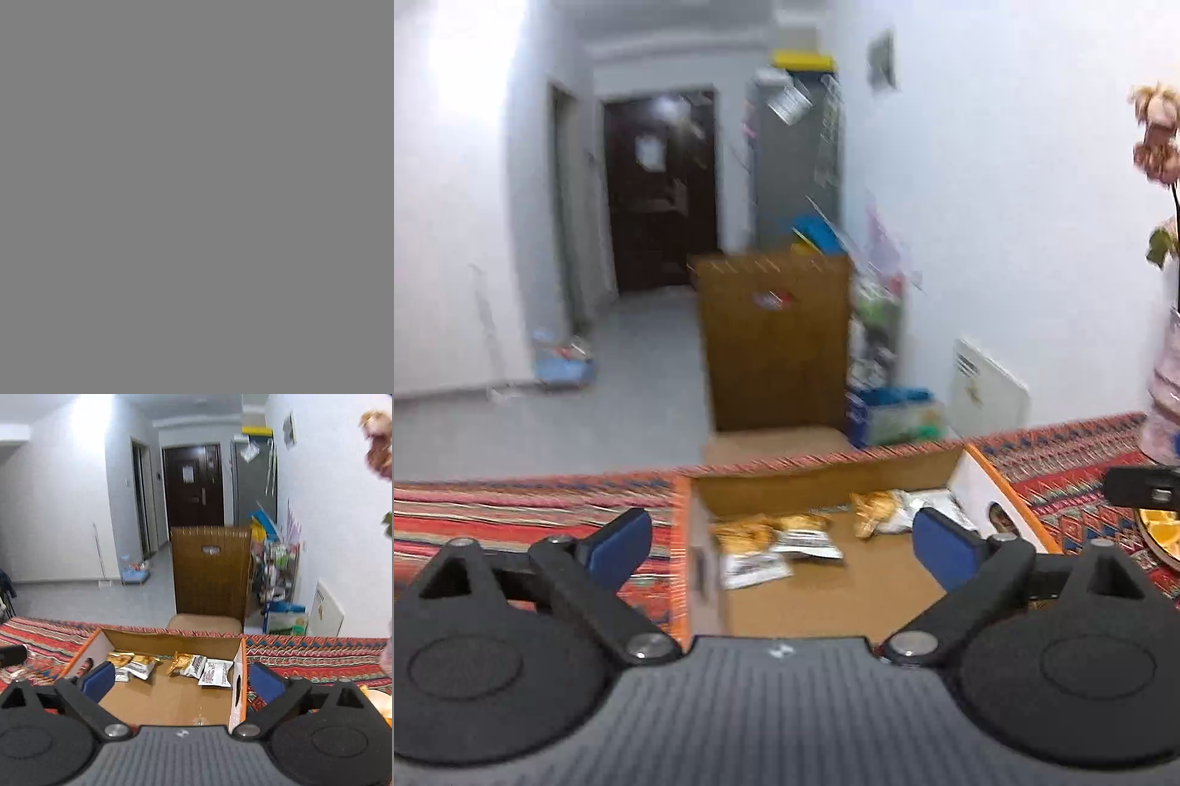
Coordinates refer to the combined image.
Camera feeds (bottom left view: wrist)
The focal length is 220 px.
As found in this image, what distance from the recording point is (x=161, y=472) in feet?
13.656

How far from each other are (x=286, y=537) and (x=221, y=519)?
8.148 feet

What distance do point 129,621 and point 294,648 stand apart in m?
1.745

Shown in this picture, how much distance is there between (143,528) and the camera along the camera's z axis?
11.765ft

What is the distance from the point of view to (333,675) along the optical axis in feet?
1.322

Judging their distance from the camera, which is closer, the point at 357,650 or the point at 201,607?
the point at 357,650

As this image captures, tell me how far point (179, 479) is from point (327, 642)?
4451 mm

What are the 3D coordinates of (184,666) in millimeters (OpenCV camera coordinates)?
(-23, 152, 428)

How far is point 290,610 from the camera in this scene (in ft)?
5.183

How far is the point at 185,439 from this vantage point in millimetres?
3787

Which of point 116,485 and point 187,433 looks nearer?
point 116,485

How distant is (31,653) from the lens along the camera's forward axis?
0.489 m

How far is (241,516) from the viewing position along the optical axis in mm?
2732

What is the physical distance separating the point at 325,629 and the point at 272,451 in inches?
89.16

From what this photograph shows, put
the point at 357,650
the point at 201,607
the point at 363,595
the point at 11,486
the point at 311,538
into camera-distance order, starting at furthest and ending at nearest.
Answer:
the point at 11,486
the point at 311,538
the point at 201,607
the point at 363,595
the point at 357,650

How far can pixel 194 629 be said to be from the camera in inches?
41.85

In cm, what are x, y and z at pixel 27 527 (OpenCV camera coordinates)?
(-255.4, -103.9, 263.5)
